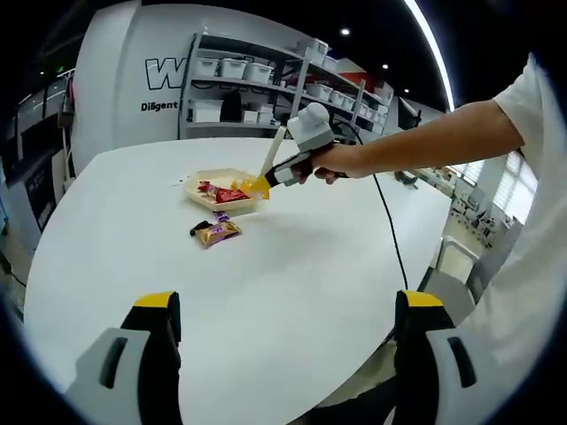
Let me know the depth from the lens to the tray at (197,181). 18.8 in
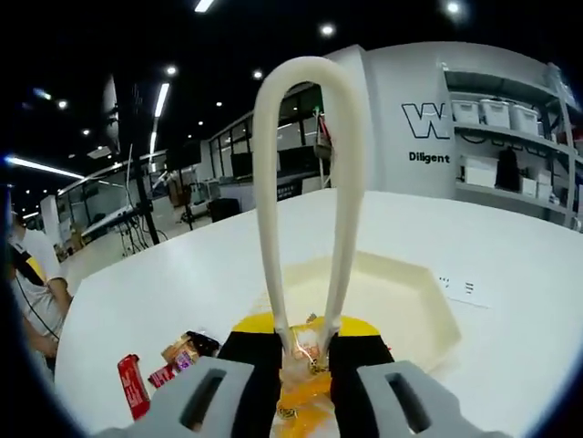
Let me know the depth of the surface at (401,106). 72.2 in
